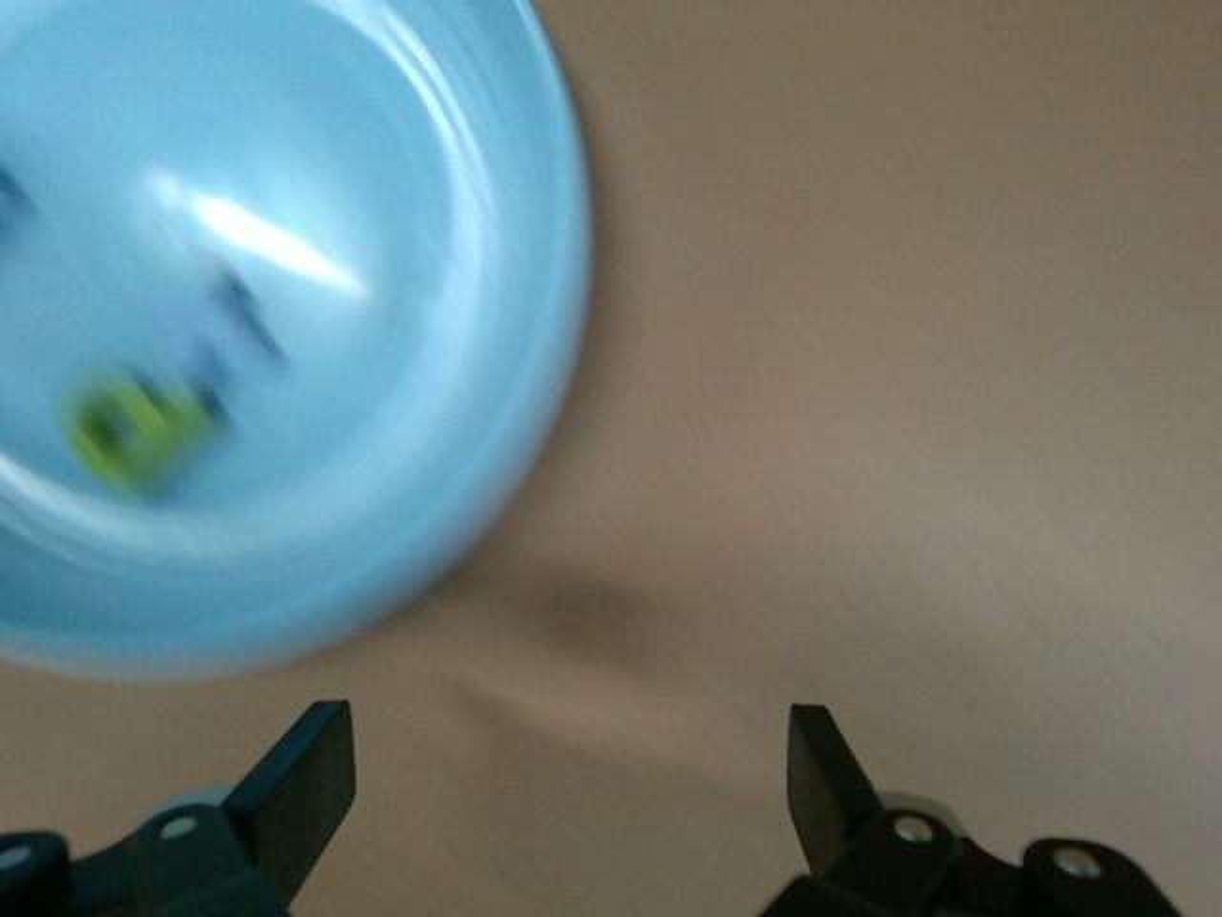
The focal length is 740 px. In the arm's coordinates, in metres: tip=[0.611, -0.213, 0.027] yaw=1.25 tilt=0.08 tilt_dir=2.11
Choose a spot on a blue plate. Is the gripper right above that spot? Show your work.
Blue plate: at (294, 220)
Going straight down, the gripper lands at: (571, 706)
Offset right in the picture ≈ -0.063 m
Offset up in the picture ≈ 0.121 m
Picture right, in the arm's axes = (cos(yaw), sin(yaw)) = (cos(1.25), sin(1.25)) = (0.315, 0.949)
Picture up, in the arm's axes = (-sin(yaw), cos(yaw)) = (-0.949, 0.315)
Move = offset right × picture right + offset up × picture up = -0.063 × (0.315, 0.949) + 0.121 × (-0.949, 0.315) = (-0.135, -0.022) m
Goal = tip + move = (0.611, -0.213) + (-0.135, -0.022) = (0.476, -0.235) m
Length of the move = √((-0.135)² + (-0.022)²) = 0.137 m
Lined up (within 0.02 m)? 0.137 ≥ 0.02, so no
